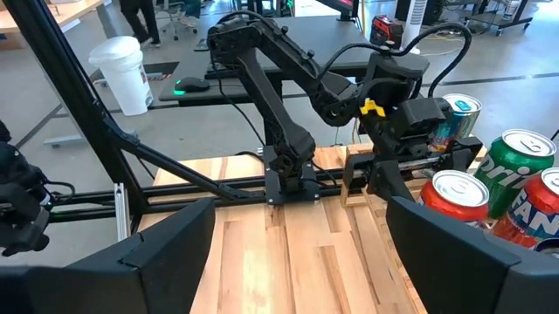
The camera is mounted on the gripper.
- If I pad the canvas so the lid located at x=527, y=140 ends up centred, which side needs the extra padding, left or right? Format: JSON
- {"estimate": "right"}
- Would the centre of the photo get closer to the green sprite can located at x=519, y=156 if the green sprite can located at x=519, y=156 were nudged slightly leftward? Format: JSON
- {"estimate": "yes"}
